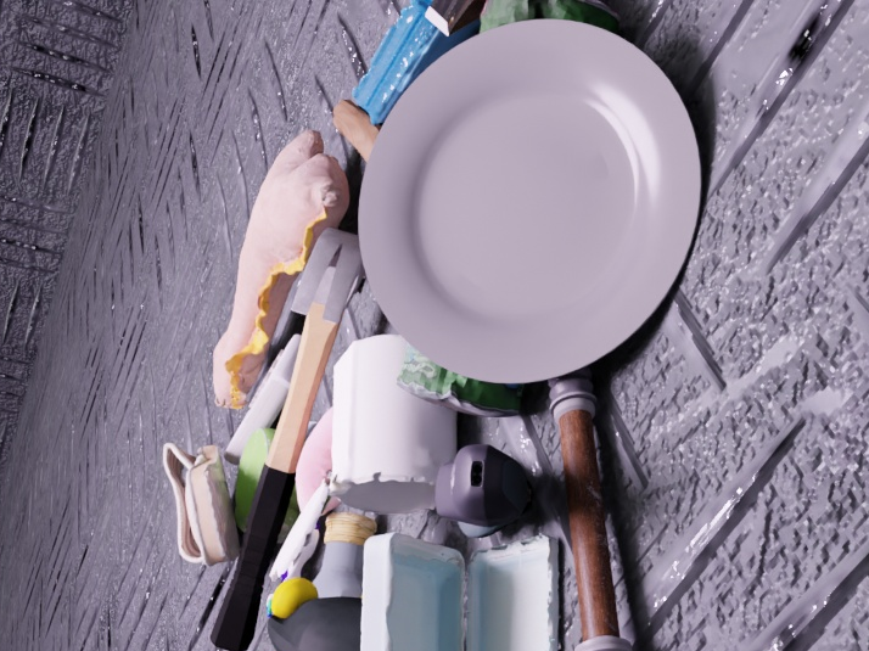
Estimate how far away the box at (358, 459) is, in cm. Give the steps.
Opposite edges: (380, 335), (293, 573)
Actual size across the line of sight: about 15.2 cm
Size in the image = sqrt((380 - 293)^2 + (573 - 335)^2) = 253 px
Focal length: about 1120 px
Depth = focal length * actual size / size in the image = 1120 * 15.2 / 253 = 67.3 cm
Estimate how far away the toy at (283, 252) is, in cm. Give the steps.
Opposite edges: (338, 161), (214, 399)
Actual size across the line of sight: about 22.7 cm
Size in the image = sqrt((338 - 214)^2 + (399 - 161)^2) = 268 px
Depth = focal length * actual size / size in the image = 1120 * 22.7 / 268 = 94.9 cm
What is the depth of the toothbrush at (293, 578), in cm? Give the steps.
Opposite edges: (319, 533), (267, 616)
Actual size across the line of sight: about 7.4 cm
Size in the image = sqrt((319 - 267)^2 + (616 - 533)^2) = 98 px
Depth = focal length * actual size / size in the image = 1120 * 7.4 / 98 = 84.6 cm
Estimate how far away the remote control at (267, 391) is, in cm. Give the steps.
Opposite edges: (300, 336), (231, 463)
Actual size across the line of sight: about 12.8 cm
Size in the image = sqrt((300 - 231)^2 + (463 - 336)^2) = 145 px
Depth = focal length * actual size / size in the image = 1120 * 12.8 / 145 = 98.9 cm
